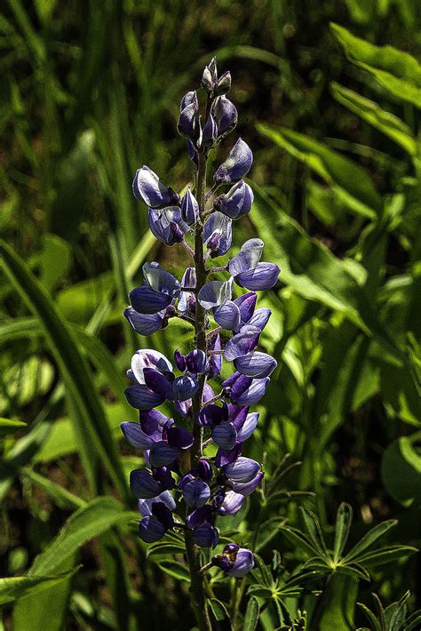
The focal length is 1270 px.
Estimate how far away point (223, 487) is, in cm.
35.7
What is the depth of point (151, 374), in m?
0.34
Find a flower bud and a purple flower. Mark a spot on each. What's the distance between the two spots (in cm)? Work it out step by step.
Flower bud: pixel (153, 189), depth ≈ 33.1 cm
Purple flower: pixel (154, 290), depth ≈ 33.1 cm
Offset across the image ≈ 2.6 cm
Depth offset = 33.1 - 33.1 = 0.0 cm
Total distance = sqrt(offset across the image^2 + depth offset^2) = sqrt(2.6^2 + 0.0^2) = 2.6 cm
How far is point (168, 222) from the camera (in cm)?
33.7
